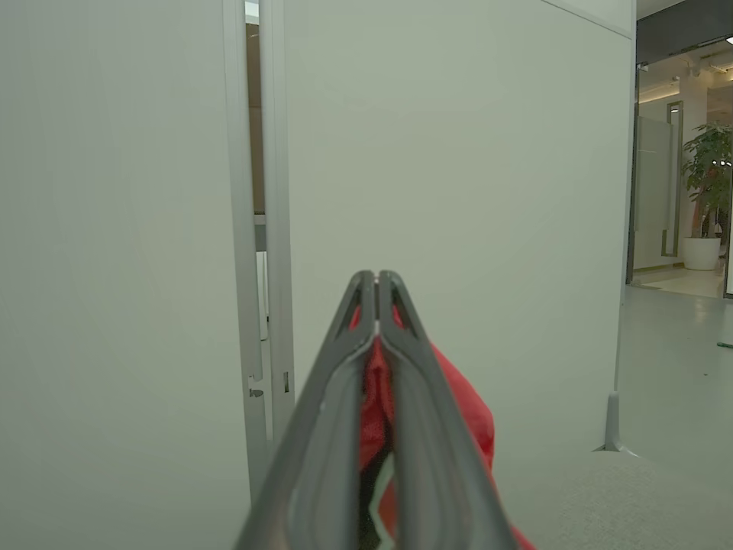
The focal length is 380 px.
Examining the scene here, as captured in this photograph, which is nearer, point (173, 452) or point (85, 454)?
point (85, 454)

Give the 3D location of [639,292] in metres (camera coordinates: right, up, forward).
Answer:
(2.720, -0.171, 3.683)

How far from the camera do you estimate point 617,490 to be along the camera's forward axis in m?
0.526

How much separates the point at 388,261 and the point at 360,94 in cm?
29.6

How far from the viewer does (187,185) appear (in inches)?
20.95

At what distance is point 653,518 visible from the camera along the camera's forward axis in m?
0.469

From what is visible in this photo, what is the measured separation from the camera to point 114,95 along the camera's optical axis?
0.476m

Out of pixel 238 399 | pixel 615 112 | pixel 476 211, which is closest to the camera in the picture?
pixel 238 399

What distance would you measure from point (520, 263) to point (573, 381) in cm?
39.8

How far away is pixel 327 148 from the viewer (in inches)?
24.22

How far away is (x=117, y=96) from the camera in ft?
1.568

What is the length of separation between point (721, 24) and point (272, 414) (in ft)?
15.242

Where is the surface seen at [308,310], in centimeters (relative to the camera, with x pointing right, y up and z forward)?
(-9.8, -6.0, 63.3)

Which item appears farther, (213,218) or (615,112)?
(615,112)

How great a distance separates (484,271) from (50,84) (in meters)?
0.784

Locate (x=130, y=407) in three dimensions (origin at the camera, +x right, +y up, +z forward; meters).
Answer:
(-0.342, -0.192, 0.534)

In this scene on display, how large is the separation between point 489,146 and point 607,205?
445mm

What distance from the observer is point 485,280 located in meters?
0.809

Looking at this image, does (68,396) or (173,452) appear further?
(173,452)

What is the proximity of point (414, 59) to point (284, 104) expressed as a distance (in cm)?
26.9

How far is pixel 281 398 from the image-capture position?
631 millimetres

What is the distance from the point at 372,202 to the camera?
2.183ft

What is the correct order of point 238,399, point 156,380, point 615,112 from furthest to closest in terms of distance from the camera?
point 615,112 > point 238,399 > point 156,380
